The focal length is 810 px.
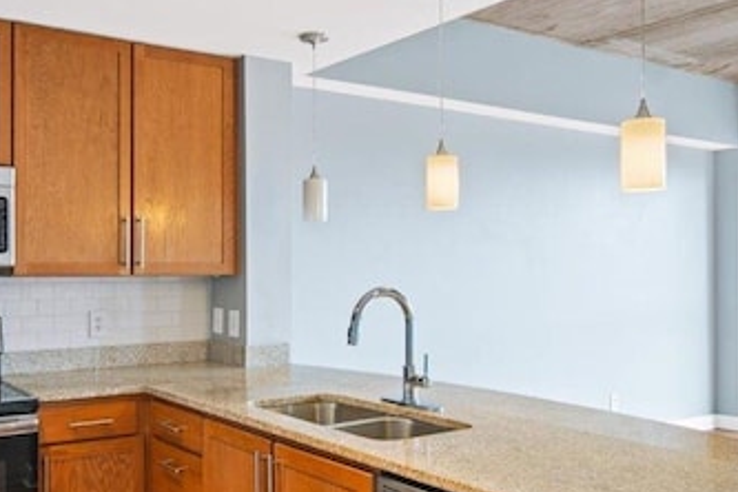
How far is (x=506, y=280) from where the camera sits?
5231 millimetres

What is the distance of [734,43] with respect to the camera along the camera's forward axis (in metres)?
5.56

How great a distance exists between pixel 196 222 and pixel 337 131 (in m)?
1.14

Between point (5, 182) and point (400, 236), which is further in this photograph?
point (400, 236)

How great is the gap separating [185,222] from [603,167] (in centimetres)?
346

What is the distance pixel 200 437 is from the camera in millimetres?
2749

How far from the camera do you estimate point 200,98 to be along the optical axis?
356 cm

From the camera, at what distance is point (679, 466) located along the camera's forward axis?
6.60 feet

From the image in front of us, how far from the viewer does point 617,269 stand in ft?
19.9

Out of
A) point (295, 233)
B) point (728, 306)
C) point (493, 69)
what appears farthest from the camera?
point (728, 306)

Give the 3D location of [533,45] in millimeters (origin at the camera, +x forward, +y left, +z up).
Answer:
(5316, -997, 1254)

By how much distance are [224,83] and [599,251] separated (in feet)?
10.7

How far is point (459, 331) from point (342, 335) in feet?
3.02

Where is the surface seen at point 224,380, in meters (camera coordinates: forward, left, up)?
(3.22, 0.59, -0.55)

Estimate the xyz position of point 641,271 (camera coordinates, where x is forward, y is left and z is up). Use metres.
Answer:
(6.25, -1.94, -0.19)

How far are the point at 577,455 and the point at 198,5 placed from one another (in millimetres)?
2012

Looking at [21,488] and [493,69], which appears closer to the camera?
[21,488]

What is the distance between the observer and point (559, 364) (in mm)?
5542

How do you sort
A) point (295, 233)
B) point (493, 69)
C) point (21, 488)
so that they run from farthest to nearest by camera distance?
point (493, 69)
point (295, 233)
point (21, 488)

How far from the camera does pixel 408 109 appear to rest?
4.71 m

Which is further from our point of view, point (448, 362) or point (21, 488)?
point (448, 362)

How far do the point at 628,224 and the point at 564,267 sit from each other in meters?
0.82

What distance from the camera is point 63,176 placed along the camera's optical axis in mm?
3133
